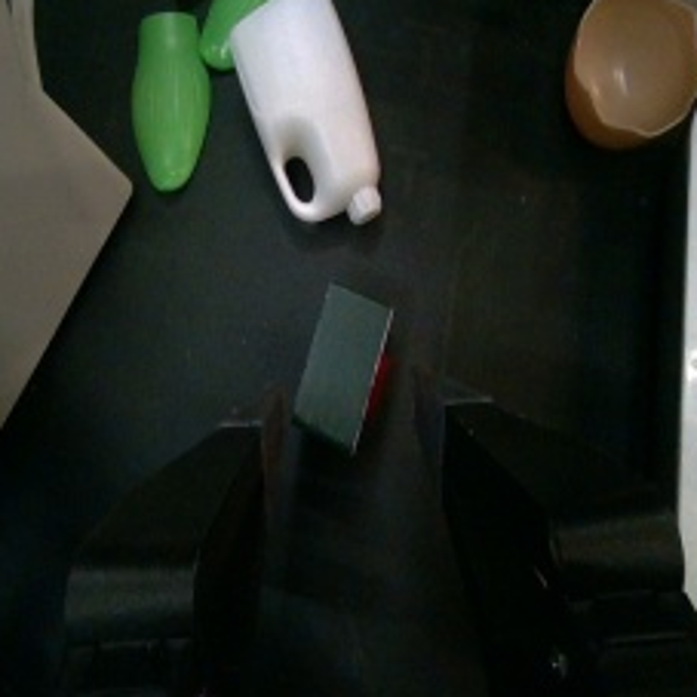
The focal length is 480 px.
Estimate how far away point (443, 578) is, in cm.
18.5
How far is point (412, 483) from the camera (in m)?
0.189
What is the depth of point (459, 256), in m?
0.196
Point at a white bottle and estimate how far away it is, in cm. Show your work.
Location: (293, 56)
Edges: (256, 127), (361, 92)
Apparent size = sqrt((361 - 256)^2 + (127 - 92)^2) = 111 px
Physical size ≈ 4.2 cm
Distance = focal length * physical size / apparent size = 480 * 4.2 / 111 = 18.2 cm
